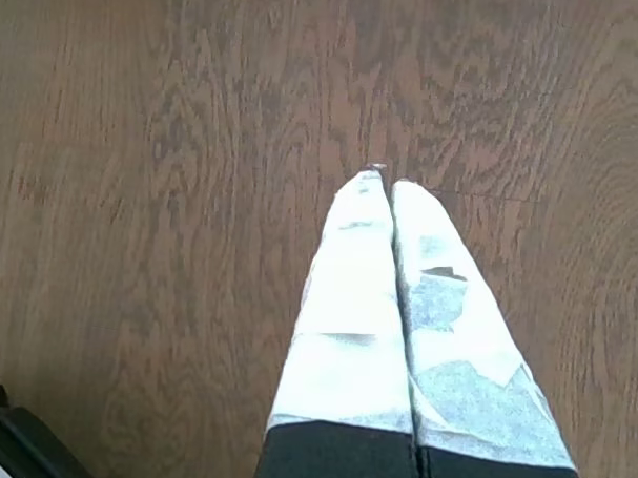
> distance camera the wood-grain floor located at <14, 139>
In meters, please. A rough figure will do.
0.68
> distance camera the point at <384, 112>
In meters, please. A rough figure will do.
0.68
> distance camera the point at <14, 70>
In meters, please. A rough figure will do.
0.69
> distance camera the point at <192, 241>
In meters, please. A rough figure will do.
0.67
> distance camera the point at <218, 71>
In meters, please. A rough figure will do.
0.69
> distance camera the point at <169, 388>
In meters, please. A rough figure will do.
0.66
